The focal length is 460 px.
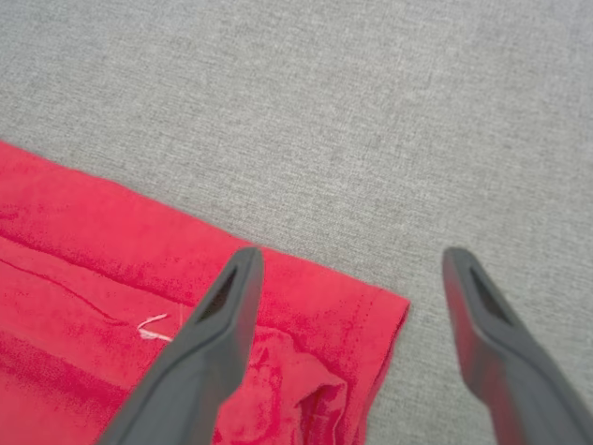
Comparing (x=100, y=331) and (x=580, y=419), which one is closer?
(x=580, y=419)

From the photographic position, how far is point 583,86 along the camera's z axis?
22.0 centimetres

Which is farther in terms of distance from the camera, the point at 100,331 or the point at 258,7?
the point at 258,7

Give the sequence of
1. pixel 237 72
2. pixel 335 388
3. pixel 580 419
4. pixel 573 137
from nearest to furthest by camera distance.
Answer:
1. pixel 580 419
2. pixel 335 388
3. pixel 573 137
4. pixel 237 72

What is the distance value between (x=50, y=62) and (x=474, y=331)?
0.272 meters

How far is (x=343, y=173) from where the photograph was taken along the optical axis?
0.215 meters

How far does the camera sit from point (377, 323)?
187 millimetres

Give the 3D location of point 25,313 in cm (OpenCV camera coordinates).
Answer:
(-11.4, 3.8, 20.3)

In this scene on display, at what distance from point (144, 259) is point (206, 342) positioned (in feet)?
0.449

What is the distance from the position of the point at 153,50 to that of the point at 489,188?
0.628ft

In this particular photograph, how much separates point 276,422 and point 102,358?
7.5 centimetres

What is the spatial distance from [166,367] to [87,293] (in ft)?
0.473

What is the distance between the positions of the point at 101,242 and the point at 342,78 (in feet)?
0.459

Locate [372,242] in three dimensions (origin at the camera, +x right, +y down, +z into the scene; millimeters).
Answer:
(34, 9, 202)

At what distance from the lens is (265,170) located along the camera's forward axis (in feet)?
0.724

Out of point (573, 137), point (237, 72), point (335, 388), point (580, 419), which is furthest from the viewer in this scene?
point (237, 72)

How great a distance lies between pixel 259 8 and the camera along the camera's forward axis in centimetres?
26.3

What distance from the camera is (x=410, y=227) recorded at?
202 millimetres

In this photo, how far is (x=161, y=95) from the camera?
0.808 feet

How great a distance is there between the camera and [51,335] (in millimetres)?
197

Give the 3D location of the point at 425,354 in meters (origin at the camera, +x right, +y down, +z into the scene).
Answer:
(0.053, 0.054, 0.183)

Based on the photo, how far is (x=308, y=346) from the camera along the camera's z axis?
0.187m

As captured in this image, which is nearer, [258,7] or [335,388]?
[335,388]
